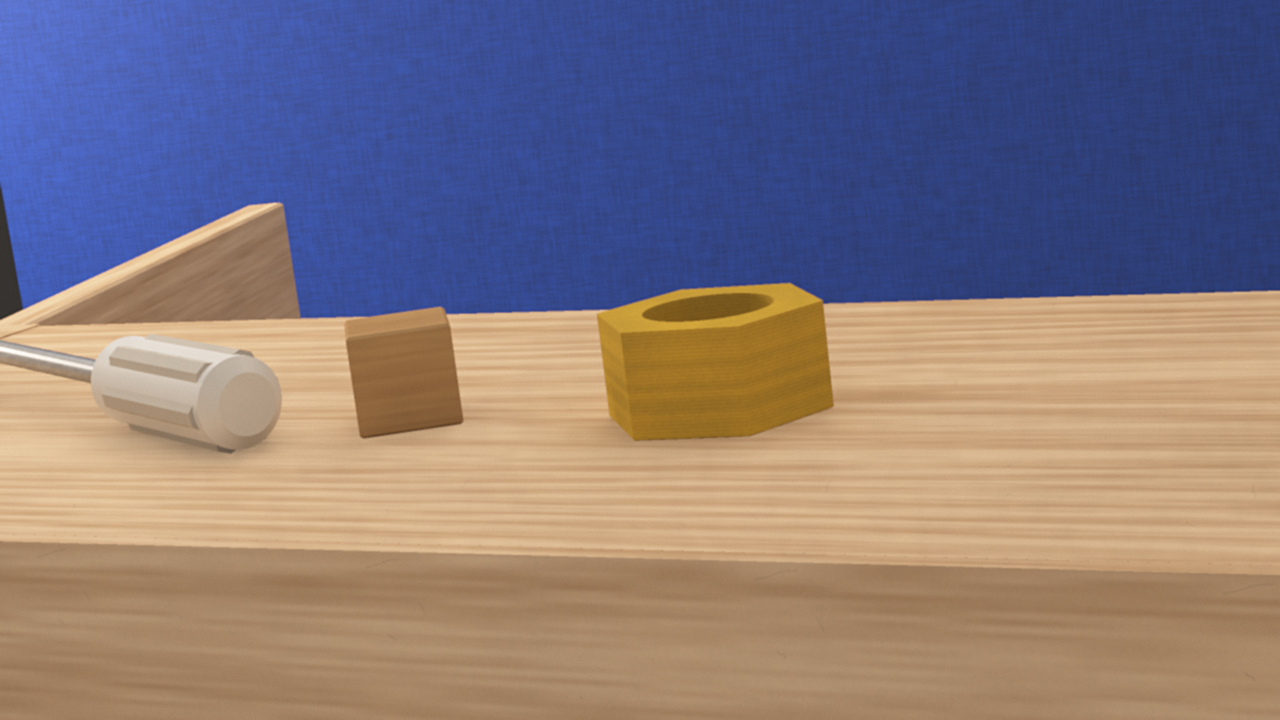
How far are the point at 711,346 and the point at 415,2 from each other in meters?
0.790

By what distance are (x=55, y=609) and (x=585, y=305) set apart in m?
0.786

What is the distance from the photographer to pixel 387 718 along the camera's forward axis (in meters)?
0.369

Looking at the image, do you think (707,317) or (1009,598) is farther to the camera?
(707,317)

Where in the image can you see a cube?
[403,372]

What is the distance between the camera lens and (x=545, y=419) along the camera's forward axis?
438 millimetres

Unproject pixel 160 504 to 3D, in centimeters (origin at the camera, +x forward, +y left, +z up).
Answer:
(40.9, 8.7, -2.6)

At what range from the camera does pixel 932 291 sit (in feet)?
3.669

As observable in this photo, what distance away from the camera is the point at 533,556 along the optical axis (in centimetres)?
34.9

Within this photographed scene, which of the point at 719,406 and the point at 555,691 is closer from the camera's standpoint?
the point at 555,691

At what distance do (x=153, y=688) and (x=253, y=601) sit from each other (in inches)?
1.16

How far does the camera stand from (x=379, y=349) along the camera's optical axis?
437 mm

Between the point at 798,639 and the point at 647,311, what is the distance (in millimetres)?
110

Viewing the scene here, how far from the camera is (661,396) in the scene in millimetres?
409

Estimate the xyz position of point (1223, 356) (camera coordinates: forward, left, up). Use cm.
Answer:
(42.2, -10.9, 0.1)

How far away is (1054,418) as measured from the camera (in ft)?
1.288

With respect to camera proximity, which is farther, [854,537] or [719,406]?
[719,406]

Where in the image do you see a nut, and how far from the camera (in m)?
(715, 362), 0.404 m

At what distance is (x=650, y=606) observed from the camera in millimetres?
342
